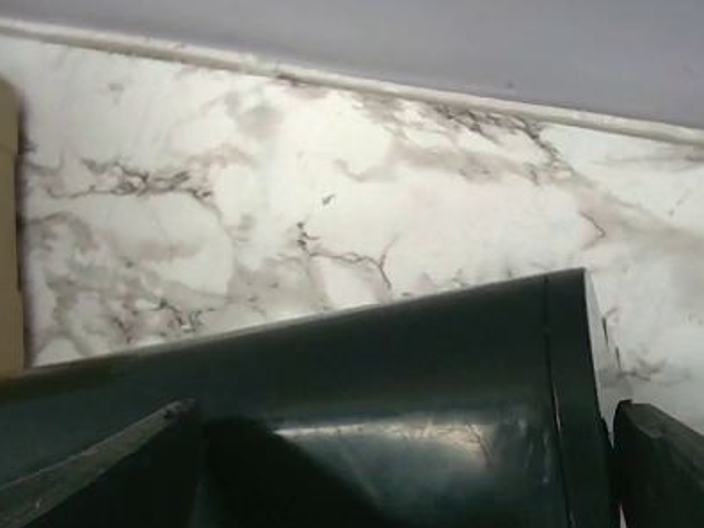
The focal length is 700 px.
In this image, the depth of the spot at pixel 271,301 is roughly 15 inches.
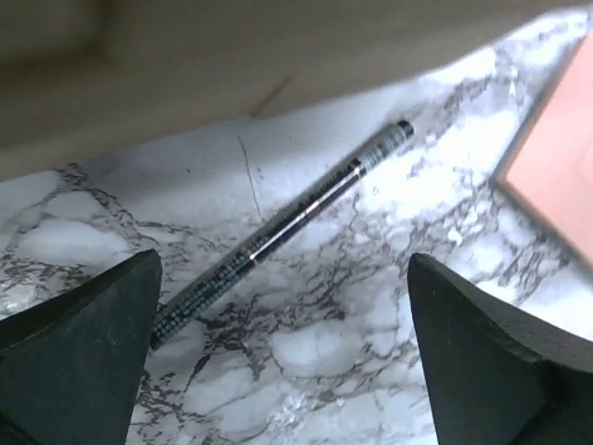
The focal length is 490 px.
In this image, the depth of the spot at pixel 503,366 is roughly 3 inches.
